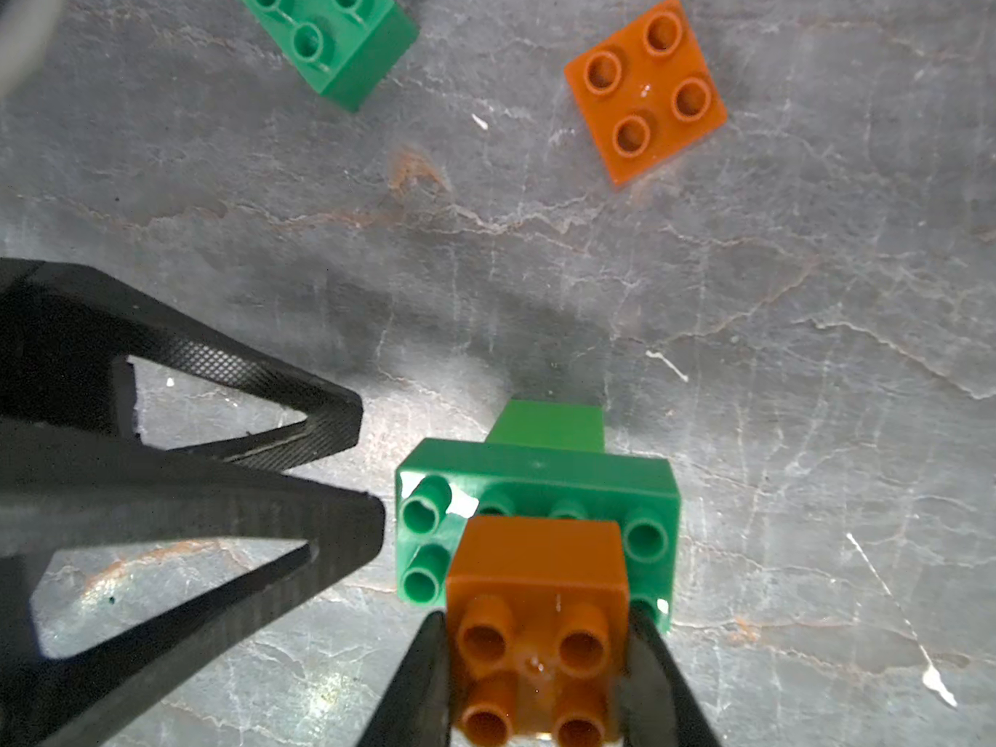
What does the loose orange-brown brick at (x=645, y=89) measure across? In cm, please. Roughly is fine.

3 cm.

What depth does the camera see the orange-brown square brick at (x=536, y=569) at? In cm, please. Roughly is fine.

9 cm.

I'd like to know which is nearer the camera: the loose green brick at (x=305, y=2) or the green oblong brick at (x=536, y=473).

The green oblong brick.

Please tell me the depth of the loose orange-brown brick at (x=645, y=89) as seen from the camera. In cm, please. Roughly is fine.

12 cm.

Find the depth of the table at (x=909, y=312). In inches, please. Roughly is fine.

6 in.

